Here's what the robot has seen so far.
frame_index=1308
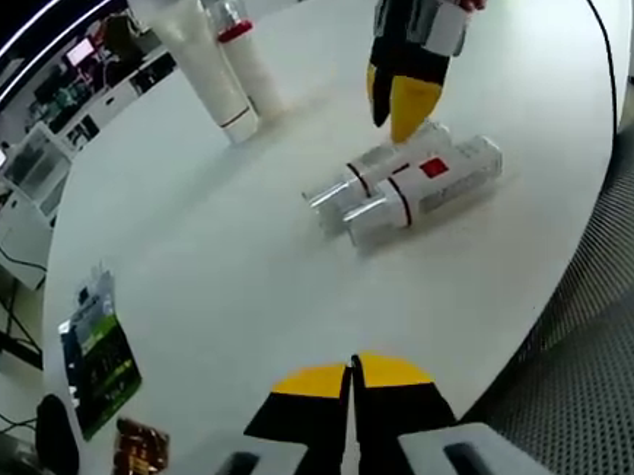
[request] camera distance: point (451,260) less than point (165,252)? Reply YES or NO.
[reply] YES
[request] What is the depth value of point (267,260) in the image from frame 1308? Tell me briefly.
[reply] 23.0 centimeters or so.
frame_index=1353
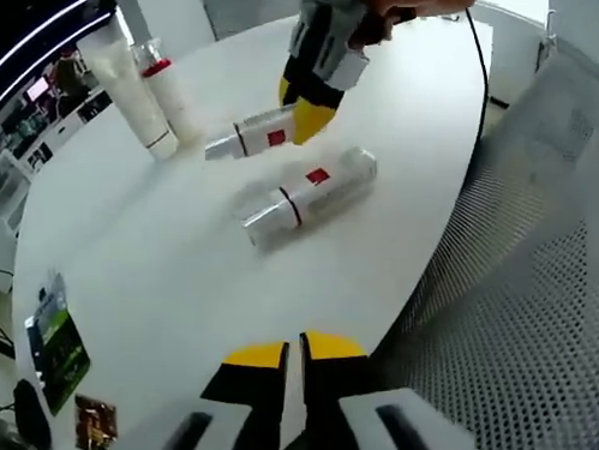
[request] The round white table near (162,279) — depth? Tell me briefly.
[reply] The depth is 19.8 centimeters.
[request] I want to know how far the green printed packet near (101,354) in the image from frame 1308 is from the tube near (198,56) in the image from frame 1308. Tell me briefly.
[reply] My estimate is 31.1 centimeters.
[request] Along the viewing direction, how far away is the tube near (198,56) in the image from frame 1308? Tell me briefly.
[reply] 26.0 centimeters from the camera.
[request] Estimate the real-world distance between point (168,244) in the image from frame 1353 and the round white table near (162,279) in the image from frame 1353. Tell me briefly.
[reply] 3.8 centimeters
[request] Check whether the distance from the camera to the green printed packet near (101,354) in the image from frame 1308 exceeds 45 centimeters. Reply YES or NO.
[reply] NO
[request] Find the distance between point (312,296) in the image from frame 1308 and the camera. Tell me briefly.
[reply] Somewhere near 19.9 centimeters.
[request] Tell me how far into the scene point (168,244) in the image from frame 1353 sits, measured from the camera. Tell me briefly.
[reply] Its depth is about 22.1 centimeters.
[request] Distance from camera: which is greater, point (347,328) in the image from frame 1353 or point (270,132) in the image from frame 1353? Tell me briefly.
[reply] Point (270,132) in the image from frame 1353, I'd say.
